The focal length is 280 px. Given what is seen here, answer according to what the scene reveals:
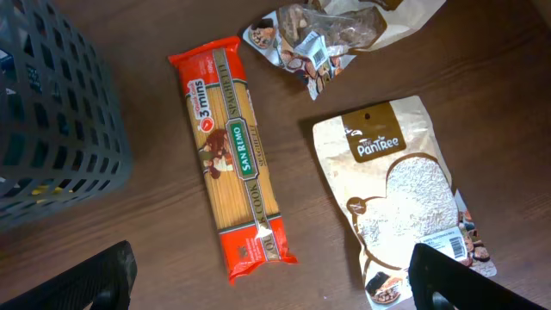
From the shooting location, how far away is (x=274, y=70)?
397 mm

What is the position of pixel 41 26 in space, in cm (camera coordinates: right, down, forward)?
(-22.5, -12.4, 26.9)

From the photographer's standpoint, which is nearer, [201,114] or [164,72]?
[201,114]

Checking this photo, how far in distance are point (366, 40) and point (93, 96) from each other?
34.6cm

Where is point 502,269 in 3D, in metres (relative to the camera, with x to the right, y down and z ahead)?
(0.275, 0.139, 0.332)

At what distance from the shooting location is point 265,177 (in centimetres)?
34.9

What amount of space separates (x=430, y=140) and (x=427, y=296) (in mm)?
318

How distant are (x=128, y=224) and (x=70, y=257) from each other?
92 millimetres

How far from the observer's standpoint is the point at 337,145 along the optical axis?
35.9 cm

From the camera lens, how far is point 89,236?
37.8cm

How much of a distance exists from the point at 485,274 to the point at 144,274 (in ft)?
1.374

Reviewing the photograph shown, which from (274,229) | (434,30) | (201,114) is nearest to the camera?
(274,229)

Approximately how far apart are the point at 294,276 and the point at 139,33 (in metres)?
0.417

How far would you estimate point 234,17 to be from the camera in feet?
1.365

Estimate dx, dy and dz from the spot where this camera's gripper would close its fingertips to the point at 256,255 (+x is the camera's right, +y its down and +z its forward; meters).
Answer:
(-0.019, 0.080, 0.223)

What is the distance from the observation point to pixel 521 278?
0.329m

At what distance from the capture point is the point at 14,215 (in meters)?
0.268

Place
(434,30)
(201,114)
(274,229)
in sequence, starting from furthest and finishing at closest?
1. (434,30)
2. (201,114)
3. (274,229)

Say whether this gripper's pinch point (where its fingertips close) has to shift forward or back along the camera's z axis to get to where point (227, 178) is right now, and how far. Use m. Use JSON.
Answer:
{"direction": "forward", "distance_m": 0.245}

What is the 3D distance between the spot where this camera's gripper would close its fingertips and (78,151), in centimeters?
25.3

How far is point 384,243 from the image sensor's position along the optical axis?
0.327 metres

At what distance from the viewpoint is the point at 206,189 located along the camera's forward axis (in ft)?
1.234

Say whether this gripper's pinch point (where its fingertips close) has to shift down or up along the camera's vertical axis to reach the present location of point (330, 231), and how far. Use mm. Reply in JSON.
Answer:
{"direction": "down", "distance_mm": 63}

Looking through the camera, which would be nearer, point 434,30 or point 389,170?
point 389,170

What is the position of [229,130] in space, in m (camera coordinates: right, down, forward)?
(-0.055, -0.030, 0.350)

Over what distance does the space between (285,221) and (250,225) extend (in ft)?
0.183

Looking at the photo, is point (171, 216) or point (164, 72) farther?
point (164, 72)
